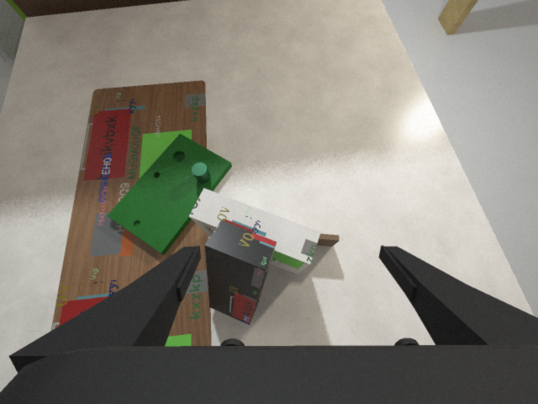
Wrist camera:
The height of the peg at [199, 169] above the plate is 2.8 centimetres.
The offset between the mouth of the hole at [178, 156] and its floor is 0.9 centimetres.
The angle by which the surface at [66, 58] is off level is 0 degrees.
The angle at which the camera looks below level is 69 degrees.
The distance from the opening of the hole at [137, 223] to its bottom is 0.4 centimetres.
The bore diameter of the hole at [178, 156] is 2.2 centimetres.
